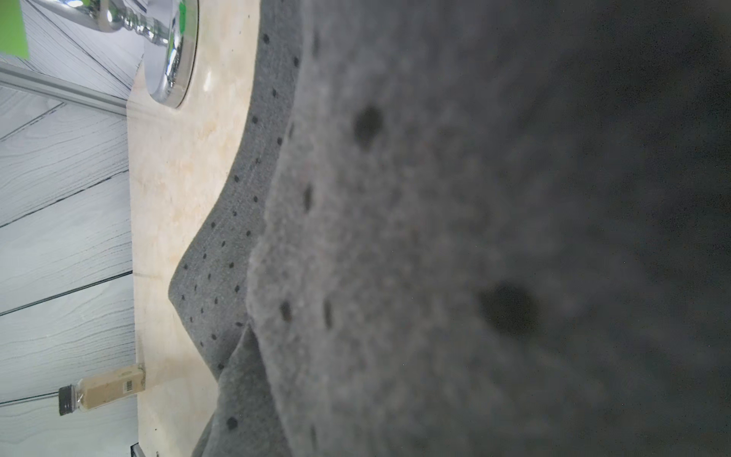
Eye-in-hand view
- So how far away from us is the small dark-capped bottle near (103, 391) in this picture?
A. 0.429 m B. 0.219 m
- A. 0.429 m
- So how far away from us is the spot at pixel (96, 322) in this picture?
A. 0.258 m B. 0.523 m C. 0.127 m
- B. 0.523 m
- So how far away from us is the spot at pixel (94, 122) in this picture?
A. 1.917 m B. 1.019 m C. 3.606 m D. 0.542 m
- D. 0.542 m
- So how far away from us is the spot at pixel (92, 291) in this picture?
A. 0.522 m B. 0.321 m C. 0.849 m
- A. 0.522 m
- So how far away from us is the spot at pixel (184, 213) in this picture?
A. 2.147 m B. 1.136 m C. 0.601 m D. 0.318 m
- D. 0.318 m
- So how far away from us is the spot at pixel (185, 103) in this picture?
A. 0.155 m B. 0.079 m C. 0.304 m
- C. 0.304 m
